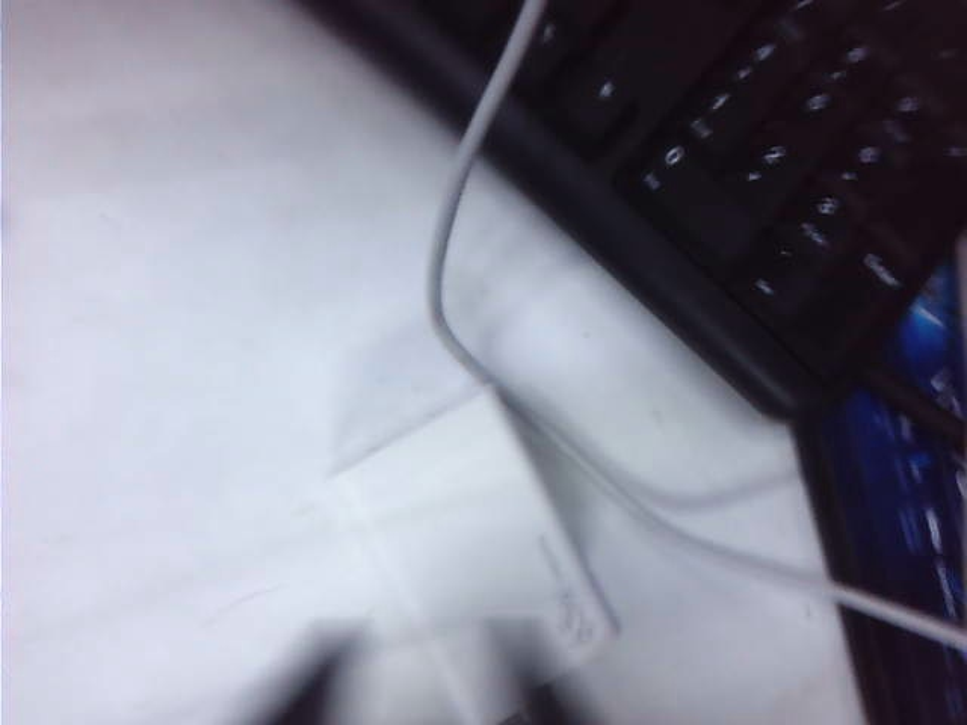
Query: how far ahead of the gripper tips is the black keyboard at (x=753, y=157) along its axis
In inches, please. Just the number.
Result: 4.6
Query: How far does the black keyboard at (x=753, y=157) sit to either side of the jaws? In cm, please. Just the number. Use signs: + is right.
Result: +7.4
